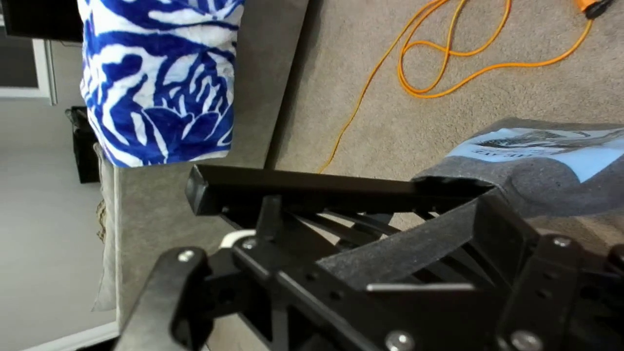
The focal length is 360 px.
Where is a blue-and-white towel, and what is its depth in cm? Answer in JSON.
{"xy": [159, 47], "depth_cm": 100.0}
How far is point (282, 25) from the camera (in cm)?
134.6
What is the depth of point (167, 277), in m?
0.097
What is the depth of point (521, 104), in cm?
90.9
